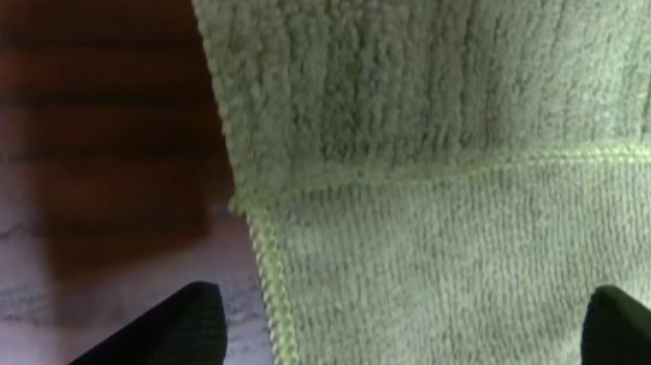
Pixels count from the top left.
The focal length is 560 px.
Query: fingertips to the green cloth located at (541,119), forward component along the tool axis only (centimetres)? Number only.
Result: 4.0
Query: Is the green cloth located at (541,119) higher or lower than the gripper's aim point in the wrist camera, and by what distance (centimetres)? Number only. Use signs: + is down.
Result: -1.7
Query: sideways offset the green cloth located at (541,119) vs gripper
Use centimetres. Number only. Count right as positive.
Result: +3.2
